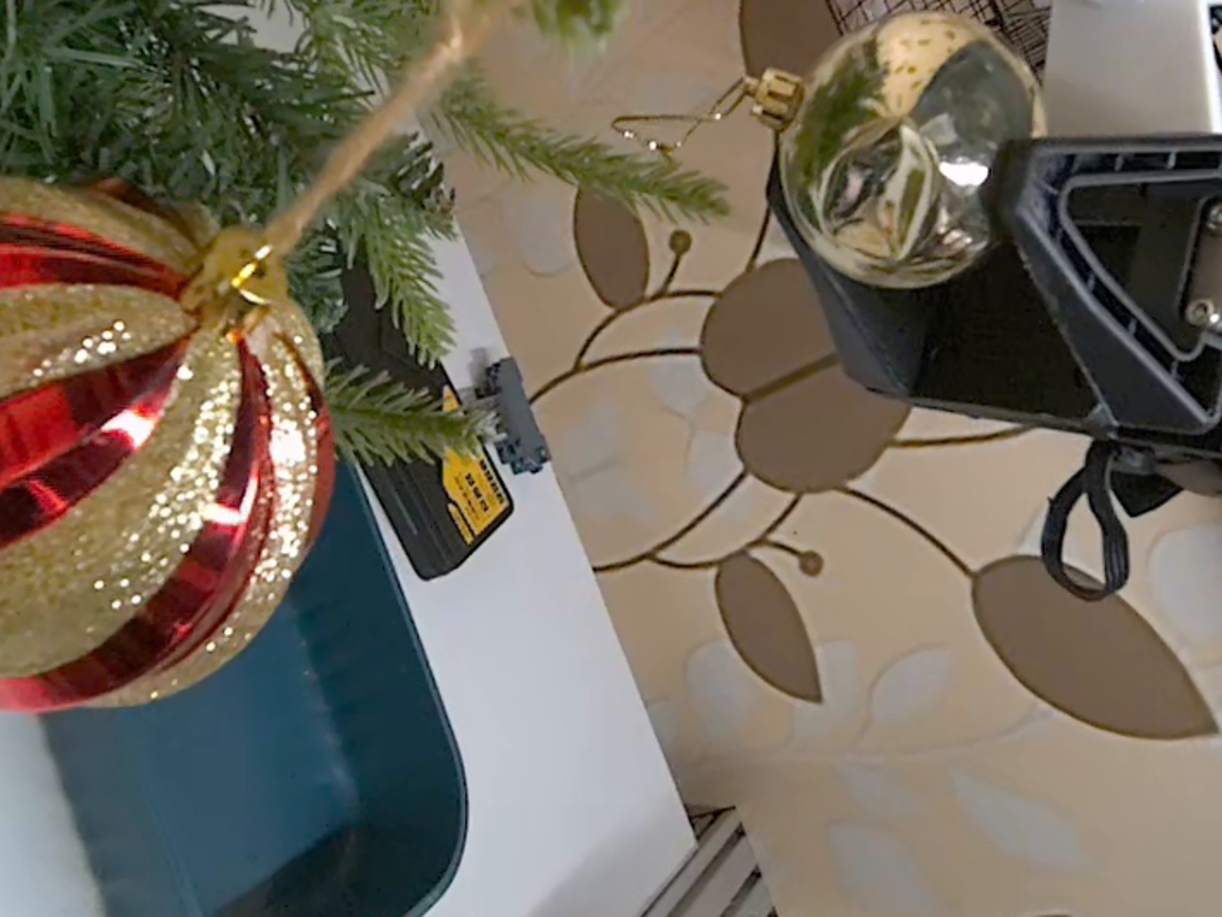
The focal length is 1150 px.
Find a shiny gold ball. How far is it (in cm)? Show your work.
Location: (919, 97)
Endpoints: (795, 105), (988, 178)
Apparent size = sqrt((988 - 795)^2 + (178 - 105)^2) = 206 px
Physical size ≈ 4.6 cm
Distance = focal length * physical size / apparent size = 1150 * 4.6 / 206 = 25.7 cm
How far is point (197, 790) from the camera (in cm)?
49.1
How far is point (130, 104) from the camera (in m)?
0.24
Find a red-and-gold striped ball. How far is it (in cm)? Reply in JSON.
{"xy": [57, 421], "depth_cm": 15.1}
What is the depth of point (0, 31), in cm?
20.3
